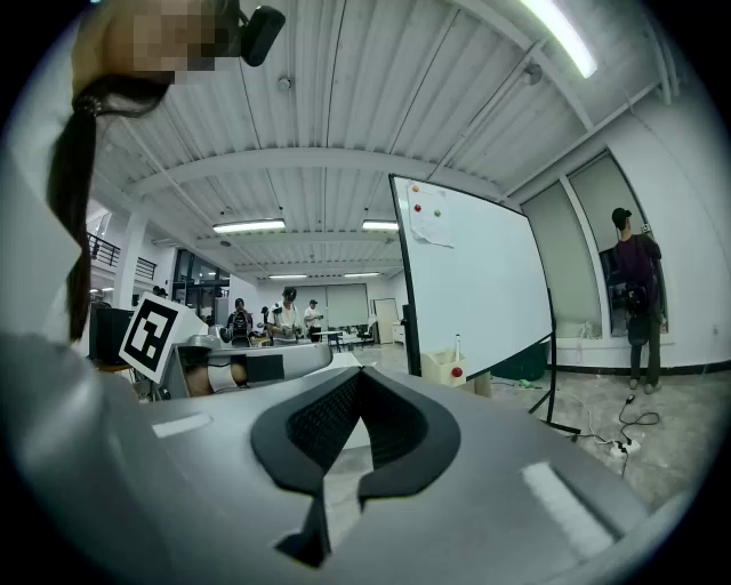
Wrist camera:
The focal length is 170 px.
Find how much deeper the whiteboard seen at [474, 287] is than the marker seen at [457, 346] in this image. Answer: approximately 0.5 feet
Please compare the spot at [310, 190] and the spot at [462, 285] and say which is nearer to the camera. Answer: the spot at [462, 285]
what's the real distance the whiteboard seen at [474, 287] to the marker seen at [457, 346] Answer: approximately 0.9 feet
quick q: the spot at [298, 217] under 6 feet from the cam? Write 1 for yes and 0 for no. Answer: 0
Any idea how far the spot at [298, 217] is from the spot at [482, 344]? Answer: approximately 10.0 feet
